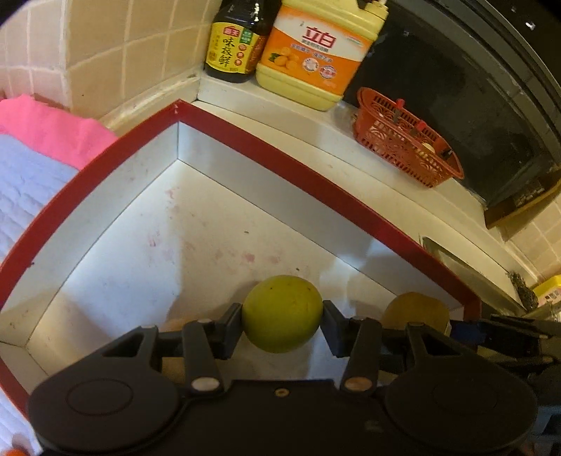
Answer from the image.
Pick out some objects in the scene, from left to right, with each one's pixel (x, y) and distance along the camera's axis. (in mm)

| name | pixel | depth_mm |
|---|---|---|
| soy sauce bottle | [241, 29] | 269 |
| yellow detergent jug | [314, 49] | 290 |
| red plastic basket | [389, 131] | 321 |
| brown round fruit | [406, 308] | 142 |
| metal sink | [494, 300] | 375 |

